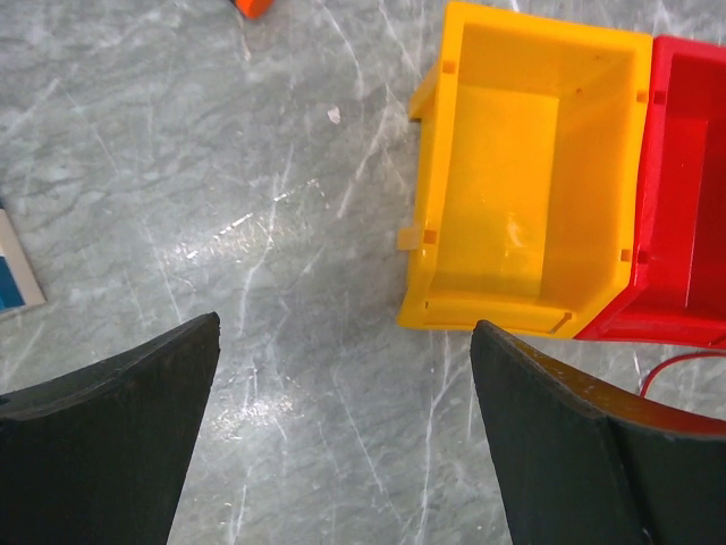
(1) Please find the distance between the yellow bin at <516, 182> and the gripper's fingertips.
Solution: 21.9 cm.
